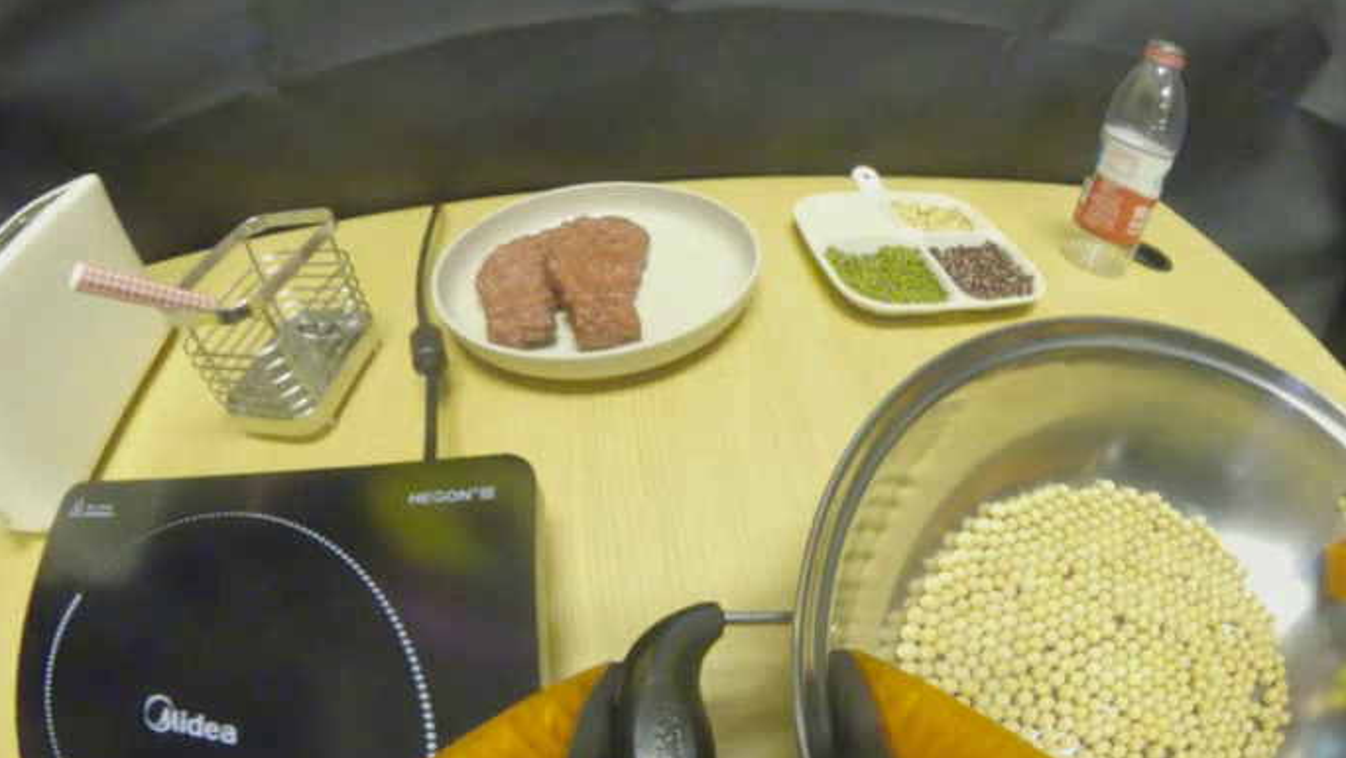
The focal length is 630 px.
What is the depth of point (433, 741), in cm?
15.8
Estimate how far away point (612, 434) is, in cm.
33.7
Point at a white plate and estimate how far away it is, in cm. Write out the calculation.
Pixel: (705, 251)
Edge pixels: (434, 301), (760, 260)
Apparent size = √((760 - 434)² + (301 - 260)²) = 329 px
Physical size ≈ 22.7 cm
Distance = focal length × physical size / apparent size = 630 × 22.7 / 329 = 43.5 cm
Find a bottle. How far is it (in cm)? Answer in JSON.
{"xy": [1152, 113], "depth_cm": 35.4}
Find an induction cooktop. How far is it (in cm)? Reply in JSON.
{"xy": [276, 638], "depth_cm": 17.6}
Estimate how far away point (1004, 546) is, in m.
0.23
